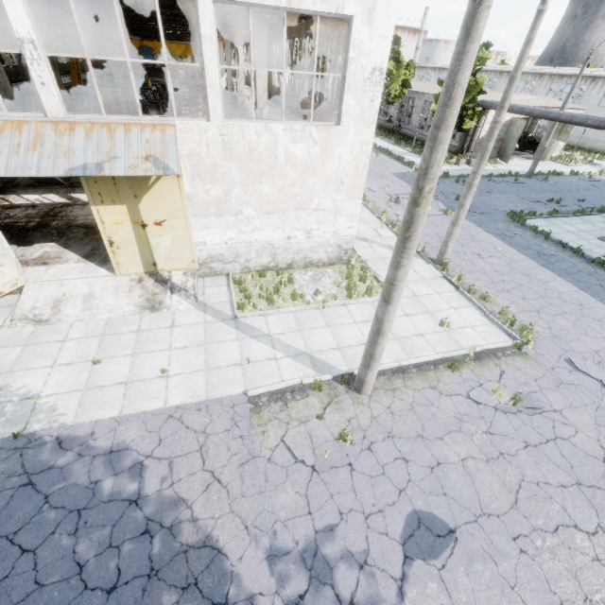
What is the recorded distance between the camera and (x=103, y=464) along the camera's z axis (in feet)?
21.0

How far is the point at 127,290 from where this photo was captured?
10672 mm

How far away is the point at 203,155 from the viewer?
30.8 ft

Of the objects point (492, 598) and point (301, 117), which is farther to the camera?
point (301, 117)

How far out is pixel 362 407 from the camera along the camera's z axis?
7.87 metres

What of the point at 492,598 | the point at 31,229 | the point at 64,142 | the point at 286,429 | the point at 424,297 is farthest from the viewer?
the point at 31,229

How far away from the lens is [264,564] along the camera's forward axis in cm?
530

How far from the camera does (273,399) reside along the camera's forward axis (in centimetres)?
790

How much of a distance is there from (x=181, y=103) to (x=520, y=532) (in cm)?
6223

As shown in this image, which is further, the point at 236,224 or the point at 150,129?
the point at 236,224

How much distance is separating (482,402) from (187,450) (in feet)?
25.0

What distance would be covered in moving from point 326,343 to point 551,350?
295 inches

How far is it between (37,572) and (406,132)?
143 feet

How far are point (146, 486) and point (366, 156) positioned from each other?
11.4 m

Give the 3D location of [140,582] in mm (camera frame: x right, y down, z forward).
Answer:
(-2692, 4655, 5023)

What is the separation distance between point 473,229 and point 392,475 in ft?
51.5

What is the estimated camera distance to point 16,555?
5195 millimetres

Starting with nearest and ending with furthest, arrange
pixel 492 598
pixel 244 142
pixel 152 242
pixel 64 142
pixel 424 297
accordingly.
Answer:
pixel 492 598
pixel 64 142
pixel 244 142
pixel 152 242
pixel 424 297

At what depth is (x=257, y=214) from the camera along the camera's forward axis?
1101 cm

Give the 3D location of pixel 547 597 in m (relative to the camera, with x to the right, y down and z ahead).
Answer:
(4.22, 5.08, 5.20)

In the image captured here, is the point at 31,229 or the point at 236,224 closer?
the point at 236,224

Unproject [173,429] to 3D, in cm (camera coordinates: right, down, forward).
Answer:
(-303, 298, 710)

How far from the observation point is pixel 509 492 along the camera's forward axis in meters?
6.50
